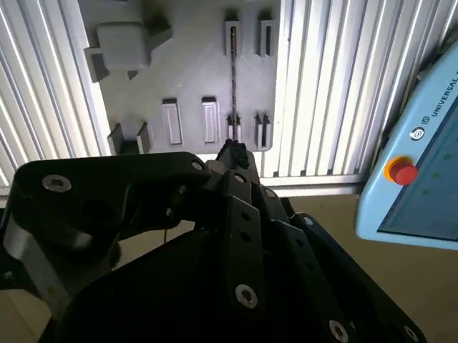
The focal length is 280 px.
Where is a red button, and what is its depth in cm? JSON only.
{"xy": [403, 173], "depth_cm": 34.8}
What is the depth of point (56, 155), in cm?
37.8
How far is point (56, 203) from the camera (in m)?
0.066
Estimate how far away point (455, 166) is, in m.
0.377
